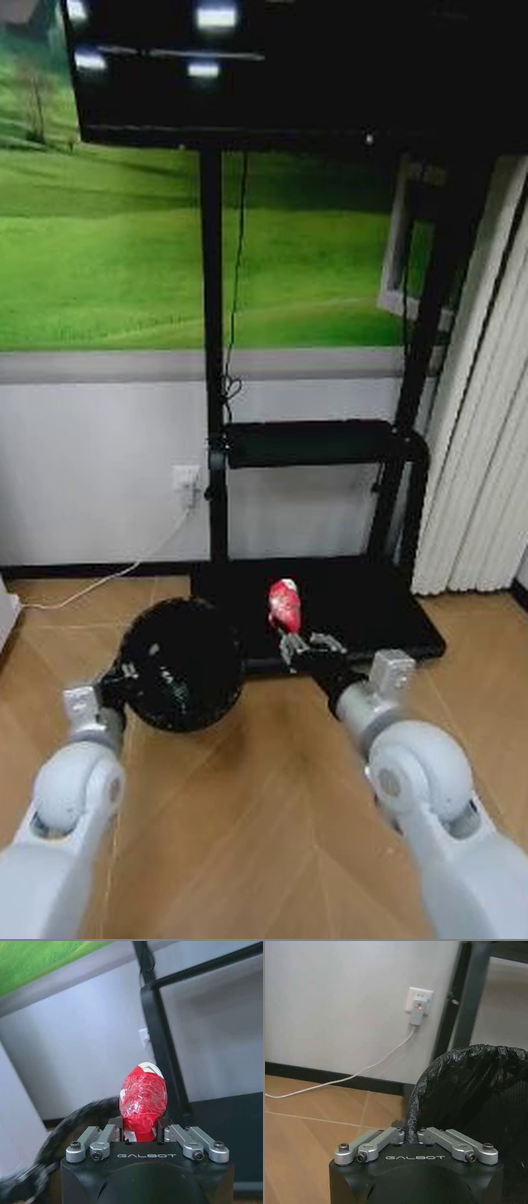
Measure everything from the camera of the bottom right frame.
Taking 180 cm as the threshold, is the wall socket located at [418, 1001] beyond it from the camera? no
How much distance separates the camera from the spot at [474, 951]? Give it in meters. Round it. about 0.49 m
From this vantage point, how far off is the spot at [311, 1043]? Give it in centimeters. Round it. about 86 cm
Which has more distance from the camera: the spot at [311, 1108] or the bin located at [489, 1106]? the spot at [311, 1108]
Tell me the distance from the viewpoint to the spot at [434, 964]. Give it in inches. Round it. about 29 in
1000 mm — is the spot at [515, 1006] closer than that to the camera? yes
